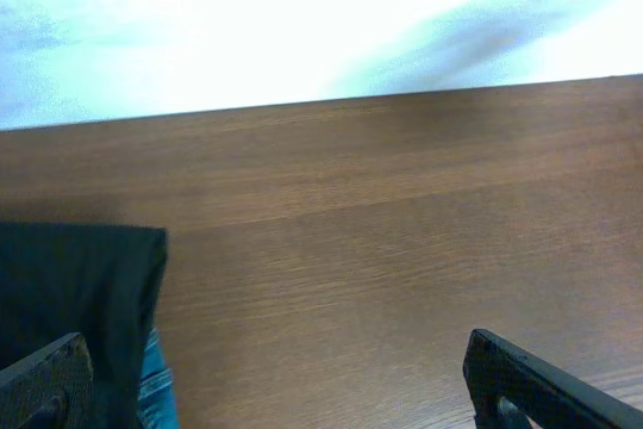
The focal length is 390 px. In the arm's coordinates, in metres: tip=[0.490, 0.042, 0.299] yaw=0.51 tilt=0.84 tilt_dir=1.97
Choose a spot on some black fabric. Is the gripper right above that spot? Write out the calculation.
Black fabric: at (8, 285)
Spot straight below the gripper: (237, 363)
Offset right in the picture ≈ -0.190 m
Offset up in the picture ≈ 0.054 m
Picture right, in the arm's axes = (cos(yaw), sin(yaw)) = (cos(0.51), sin(0.51)) = (0.873, 0.488)
Picture up, in the arm's axes = (-sin(yaw), cos(yaw)) = (-0.488, 0.873)
Move = offset right · picture right + offset up · picture up = -0.190 · (0.873, 0.488) + 0.054 · (-0.488, 0.873) = (-0.192, -0.046) m
New position = tip + move = (0.490, 0.042) + (-0.192, -0.046) = (0.298, -0.004) m
Length of the move = √((-0.192)² + (-0.046)²) = 0.197 m
Lined up (within 0.02 m)? 0.197 ≥ 0.02, so no
